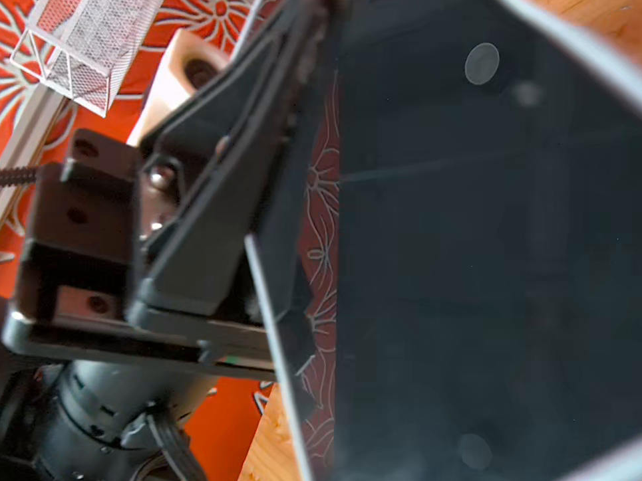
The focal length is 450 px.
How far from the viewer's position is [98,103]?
23.58 inches

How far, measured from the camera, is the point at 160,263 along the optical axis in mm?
113

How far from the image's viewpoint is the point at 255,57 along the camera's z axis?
12.1cm

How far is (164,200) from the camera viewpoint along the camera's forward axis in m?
0.14

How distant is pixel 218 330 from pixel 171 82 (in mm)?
113

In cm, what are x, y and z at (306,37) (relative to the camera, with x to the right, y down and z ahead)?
(-0.3, -4.4, 10.8)

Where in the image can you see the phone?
[558, 253]

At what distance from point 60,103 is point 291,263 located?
2.073 feet

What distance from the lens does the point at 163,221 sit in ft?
0.41

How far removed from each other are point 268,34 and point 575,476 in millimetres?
110

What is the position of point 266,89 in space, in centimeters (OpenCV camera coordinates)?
(-1.3, -3.4, 11.3)

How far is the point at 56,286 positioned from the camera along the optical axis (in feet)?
0.40

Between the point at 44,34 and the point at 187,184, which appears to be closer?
the point at 187,184

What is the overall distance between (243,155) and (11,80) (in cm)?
64.6

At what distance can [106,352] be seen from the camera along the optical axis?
0.12 m

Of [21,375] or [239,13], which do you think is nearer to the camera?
[21,375]

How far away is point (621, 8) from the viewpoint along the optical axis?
14.57 inches

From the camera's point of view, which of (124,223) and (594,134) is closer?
(594,134)
